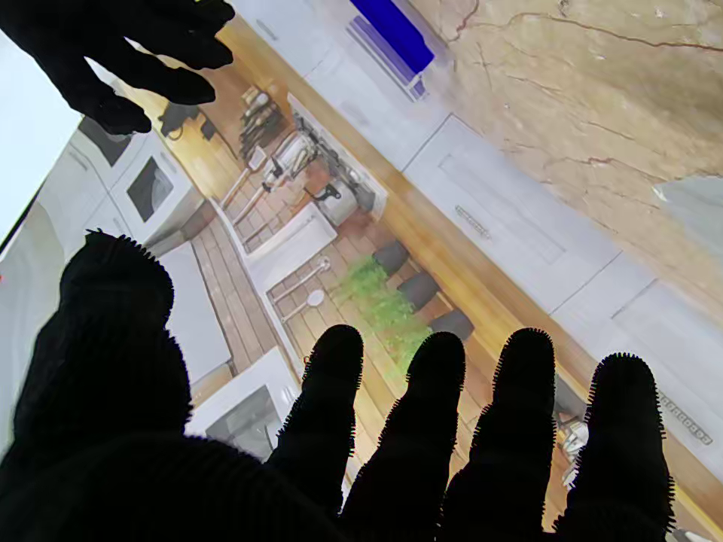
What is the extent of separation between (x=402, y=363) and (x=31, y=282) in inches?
42.62

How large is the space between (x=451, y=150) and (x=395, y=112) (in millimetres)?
149

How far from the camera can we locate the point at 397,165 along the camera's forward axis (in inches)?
28.38

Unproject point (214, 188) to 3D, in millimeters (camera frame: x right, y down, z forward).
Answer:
(-320, -179, 929)

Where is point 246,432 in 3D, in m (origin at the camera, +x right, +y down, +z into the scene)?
(-0.164, 0.233, 0.596)

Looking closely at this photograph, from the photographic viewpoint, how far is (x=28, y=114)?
118.6 centimetres

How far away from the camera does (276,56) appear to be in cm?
94.6

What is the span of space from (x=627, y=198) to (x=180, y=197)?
89.9cm

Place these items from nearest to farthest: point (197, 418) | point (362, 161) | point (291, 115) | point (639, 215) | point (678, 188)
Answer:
point (678, 188) → point (639, 215) → point (197, 418) → point (362, 161) → point (291, 115)

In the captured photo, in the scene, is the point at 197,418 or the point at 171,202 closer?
the point at 197,418

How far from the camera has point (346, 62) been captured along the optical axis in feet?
2.786

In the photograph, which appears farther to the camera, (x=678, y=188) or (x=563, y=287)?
(x=563, y=287)

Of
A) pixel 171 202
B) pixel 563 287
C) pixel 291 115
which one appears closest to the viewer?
pixel 563 287

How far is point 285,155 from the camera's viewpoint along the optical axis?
0.852 m

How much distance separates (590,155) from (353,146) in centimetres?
48.3

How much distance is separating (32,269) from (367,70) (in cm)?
102.6

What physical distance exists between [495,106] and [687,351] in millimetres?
354

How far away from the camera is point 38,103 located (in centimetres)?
118.2

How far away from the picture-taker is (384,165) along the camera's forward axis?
2.414 feet

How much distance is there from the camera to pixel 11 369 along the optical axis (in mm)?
1009

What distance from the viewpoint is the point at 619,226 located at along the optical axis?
0.440m

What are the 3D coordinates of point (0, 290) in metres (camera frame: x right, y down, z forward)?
(-0.999, 0.055, 1.190)

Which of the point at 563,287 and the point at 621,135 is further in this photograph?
the point at 563,287
